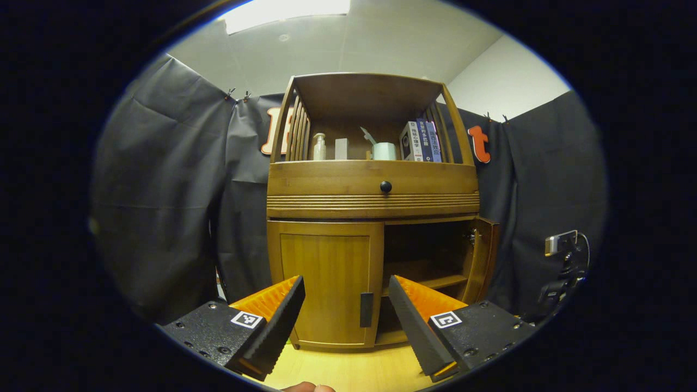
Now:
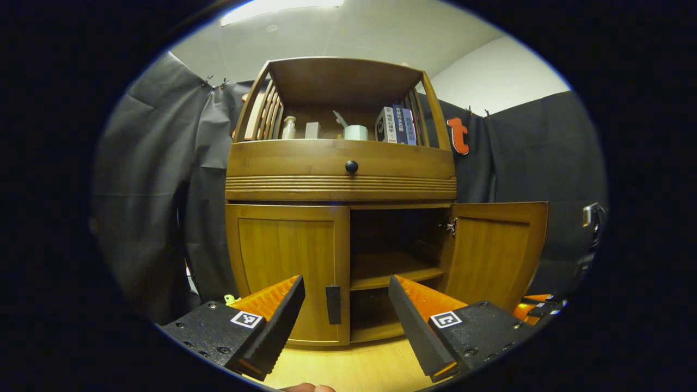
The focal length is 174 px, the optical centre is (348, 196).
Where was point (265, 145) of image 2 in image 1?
[303, 166]
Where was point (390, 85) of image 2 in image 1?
[412, 98]
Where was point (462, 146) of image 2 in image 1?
[484, 155]
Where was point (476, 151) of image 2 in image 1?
[497, 158]
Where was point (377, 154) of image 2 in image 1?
[407, 173]
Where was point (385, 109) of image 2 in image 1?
[409, 123]
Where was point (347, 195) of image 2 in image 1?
[382, 212]
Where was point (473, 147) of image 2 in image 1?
[494, 155]
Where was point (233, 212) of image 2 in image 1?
[275, 228]
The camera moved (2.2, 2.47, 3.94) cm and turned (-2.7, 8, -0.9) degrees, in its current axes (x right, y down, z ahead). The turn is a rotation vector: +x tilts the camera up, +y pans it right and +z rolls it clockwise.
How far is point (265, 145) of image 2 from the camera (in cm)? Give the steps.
In image 1: (303, 166)
Lens distortion: too large to triangulate
Depth by eye ≈ 32.2 cm
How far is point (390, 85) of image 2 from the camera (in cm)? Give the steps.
In image 1: (412, 98)
Lens distortion: too large to triangulate
Depth by eye ≈ 57.0 cm
